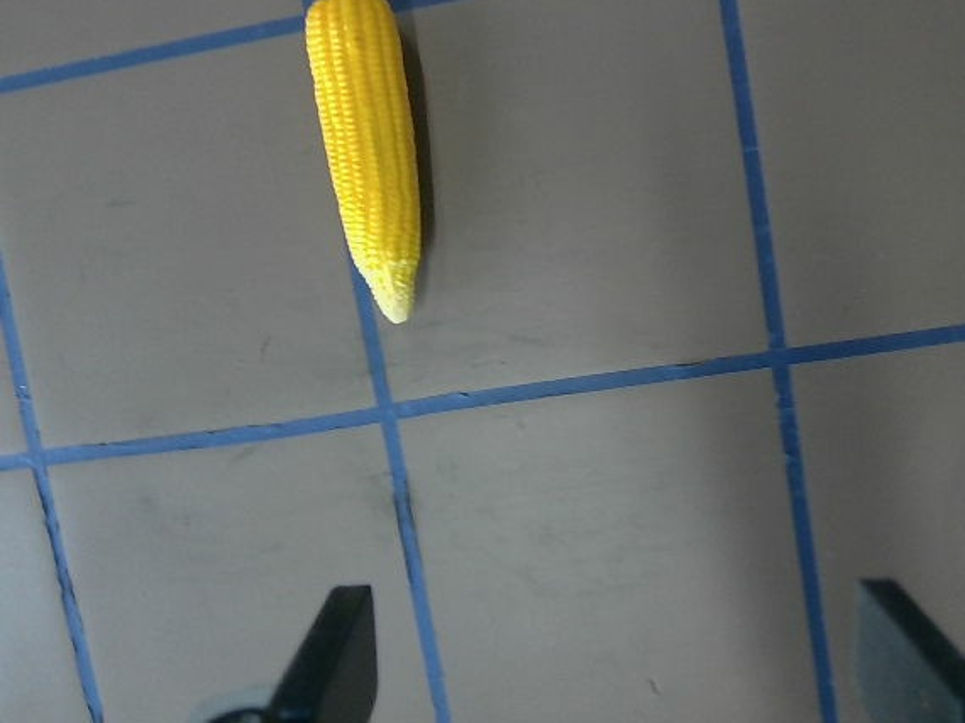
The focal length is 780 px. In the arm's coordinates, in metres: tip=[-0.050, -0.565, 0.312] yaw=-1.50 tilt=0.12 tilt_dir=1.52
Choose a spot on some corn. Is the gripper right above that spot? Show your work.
Corn: at (351, 36)
Going straight down, the gripper lands at: (627, 367)
Offset right in the picture ≈ -0.148 m
Offset up in the picture ≈ 0.187 m
Picture right, in the arm's axes = (cos(yaw), sin(yaw)) = (cos(-1.50), sin(-1.50)) = (0.071, -0.997)
Picture up, in the arm's axes = (-sin(yaw), cos(yaw)) = (0.997, 0.071)
Move = offset right × picture right + offset up × picture up = -0.148 × (0.071, -0.997) + 0.187 × (0.997, 0.071) = (0.176, 0.161) m
Target = tip + move = (-0.050, -0.565) + (0.176, 0.161) = (0.126, -0.404) m
Length of the move = √(0.176² + 0.161²) = 0.239 m
Lined up (within 0.02 m)? 0.239 ≥ 0.02, so no
